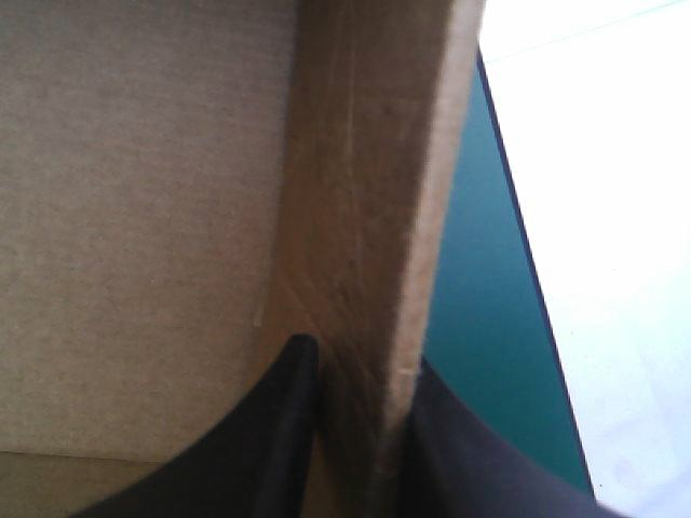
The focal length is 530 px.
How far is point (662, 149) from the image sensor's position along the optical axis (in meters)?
0.231

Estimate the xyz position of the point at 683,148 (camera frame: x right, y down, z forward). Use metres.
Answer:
(0.147, -0.037, 0.233)

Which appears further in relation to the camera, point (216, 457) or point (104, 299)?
point (104, 299)

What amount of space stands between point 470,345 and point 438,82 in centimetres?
17.0

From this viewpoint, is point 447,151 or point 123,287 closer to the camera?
point 447,151

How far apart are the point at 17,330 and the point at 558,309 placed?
210mm

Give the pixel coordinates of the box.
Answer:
(367, 174)

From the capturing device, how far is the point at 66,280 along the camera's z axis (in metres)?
0.179

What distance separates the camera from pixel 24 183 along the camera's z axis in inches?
6.77

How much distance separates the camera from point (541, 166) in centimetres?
22.4

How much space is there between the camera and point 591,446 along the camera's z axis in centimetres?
24.6

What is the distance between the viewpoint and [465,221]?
220 mm

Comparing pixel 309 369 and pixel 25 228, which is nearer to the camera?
pixel 309 369

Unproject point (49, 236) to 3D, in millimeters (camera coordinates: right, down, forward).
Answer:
(-97, 1, 176)

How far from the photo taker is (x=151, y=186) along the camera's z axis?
17.8cm

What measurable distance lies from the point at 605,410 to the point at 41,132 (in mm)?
253

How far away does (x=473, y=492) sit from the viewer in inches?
2.55

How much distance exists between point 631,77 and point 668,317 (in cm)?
10.8
